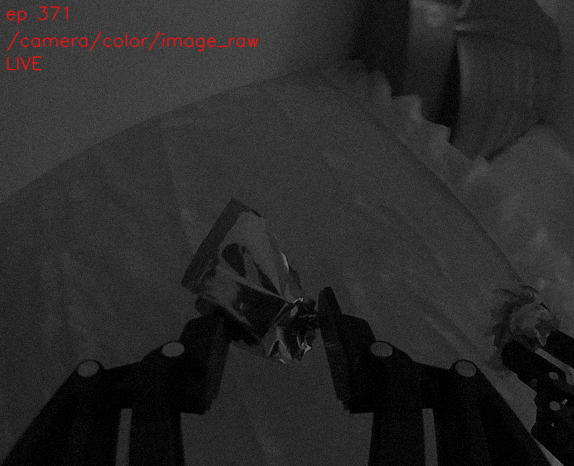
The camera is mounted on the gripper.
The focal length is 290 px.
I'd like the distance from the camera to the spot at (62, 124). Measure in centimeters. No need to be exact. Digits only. 26
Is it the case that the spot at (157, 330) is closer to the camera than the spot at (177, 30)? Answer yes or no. Yes
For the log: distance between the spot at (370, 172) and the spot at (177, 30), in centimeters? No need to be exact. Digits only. 29
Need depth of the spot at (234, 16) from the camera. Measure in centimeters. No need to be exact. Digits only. 28
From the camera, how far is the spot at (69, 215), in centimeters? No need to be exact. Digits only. 26
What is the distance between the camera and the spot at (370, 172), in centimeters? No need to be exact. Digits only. 30
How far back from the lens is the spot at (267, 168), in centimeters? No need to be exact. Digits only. 30
